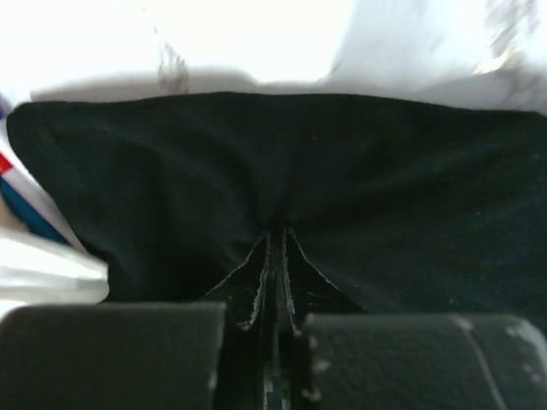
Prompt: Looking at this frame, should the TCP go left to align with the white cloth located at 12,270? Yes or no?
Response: Yes

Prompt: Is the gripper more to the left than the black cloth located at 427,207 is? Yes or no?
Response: Yes

